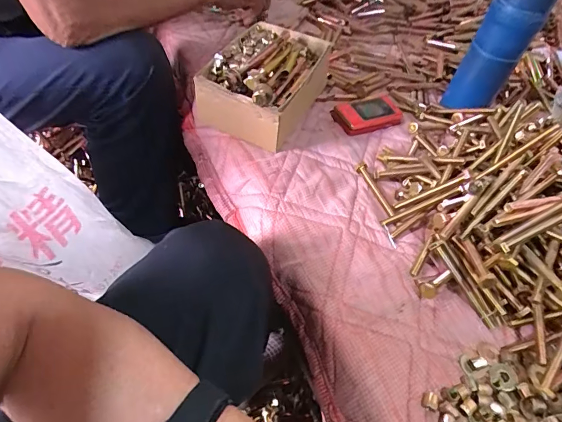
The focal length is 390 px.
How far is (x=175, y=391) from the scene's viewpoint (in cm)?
26.2

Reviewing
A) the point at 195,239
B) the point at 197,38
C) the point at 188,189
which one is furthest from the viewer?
the point at 188,189

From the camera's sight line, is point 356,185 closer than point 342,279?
No

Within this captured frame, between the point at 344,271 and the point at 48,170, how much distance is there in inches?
15.53

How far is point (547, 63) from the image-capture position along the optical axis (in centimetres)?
76.9

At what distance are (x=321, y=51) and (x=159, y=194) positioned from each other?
0.386 metres

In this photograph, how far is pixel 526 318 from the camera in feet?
1.344

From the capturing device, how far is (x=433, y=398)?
1.159ft

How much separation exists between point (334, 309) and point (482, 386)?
151 millimetres

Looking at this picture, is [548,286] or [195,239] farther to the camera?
[548,286]

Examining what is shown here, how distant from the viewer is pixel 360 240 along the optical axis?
1.502 ft

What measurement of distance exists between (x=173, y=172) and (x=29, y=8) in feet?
1.015

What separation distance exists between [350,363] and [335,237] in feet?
0.466

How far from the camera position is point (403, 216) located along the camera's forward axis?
1.579ft

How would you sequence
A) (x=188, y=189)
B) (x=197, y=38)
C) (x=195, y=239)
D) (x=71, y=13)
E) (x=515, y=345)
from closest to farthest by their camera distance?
(x=195, y=239)
(x=515, y=345)
(x=71, y=13)
(x=197, y=38)
(x=188, y=189)

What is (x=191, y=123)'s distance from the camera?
59.9 cm

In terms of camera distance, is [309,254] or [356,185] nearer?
[309,254]

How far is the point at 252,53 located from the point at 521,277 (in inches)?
17.16

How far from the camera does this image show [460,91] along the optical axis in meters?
0.641

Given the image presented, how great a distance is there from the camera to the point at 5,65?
56.2 cm

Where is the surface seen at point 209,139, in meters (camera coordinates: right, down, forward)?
(-0.104, -0.103, 0.563)

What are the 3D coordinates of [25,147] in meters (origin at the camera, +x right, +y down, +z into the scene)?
(-0.316, -0.079, 0.481)

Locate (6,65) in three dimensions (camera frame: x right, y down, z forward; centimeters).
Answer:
(-39.6, -21.0, 56.1)
